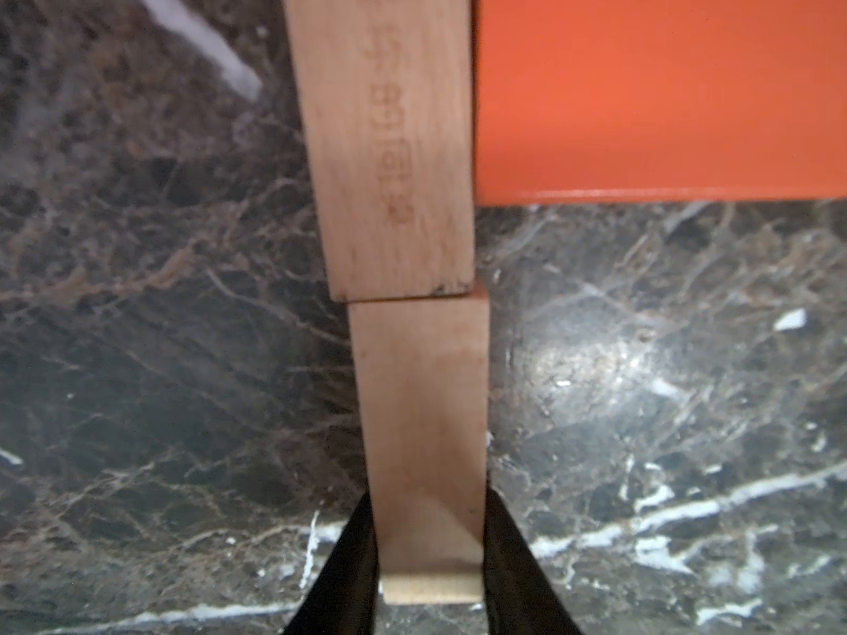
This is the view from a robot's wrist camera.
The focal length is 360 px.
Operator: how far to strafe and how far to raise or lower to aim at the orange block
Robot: Right: 3.0 centimeters and up: 9.0 centimeters
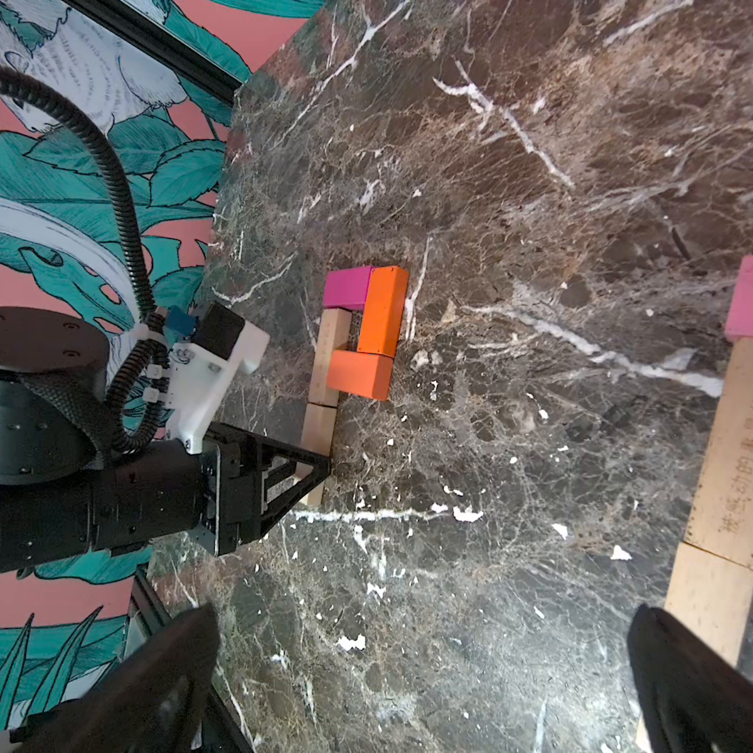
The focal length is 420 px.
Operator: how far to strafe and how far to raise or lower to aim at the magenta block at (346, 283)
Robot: Left: 6.1 centimeters and up: 0.4 centimeters
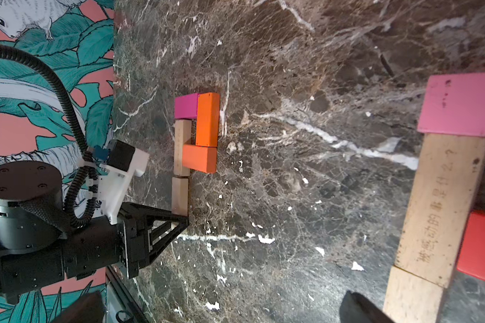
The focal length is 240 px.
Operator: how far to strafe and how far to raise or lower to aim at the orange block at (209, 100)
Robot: Left: 1.4 centimeters and up: 2.3 centimeters
